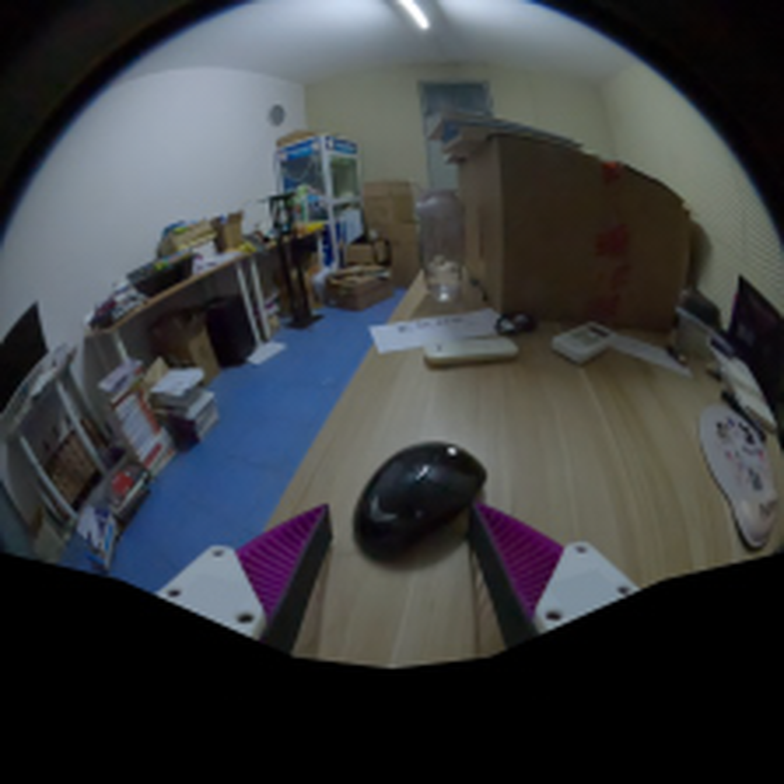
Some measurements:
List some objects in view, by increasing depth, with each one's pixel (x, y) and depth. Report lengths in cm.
1. black computer mouse: [421, 488]; 19.7 cm
2. white remote control: [579, 344]; 36.4 cm
3. brown cardboard box: [558, 232]; 37.8 cm
4. white remote control: [484, 348]; 38.0 cm
5. small black object: [509, 323]; 44.1 cm
6. white paper sheet: [397, 337]; 45.1 cm
7. clear glass jar: [439, 211]; 47.6 cm
8. book stack: [190, 411]; 129.4 cm
9. brown cardboard box: [180, 337]; 158.9 cm
10. black computer tower: [229, 330]; 184.5 cm
11. brown cardboard box: [229, 232]; 190.0 cm
12. white paper sheet: [264, 351]; 215.3 cm
13. brown cardboard box: [362, 295]; 262.9 cm
14. brown cardboard box: [404, 253]; 310.8 cm

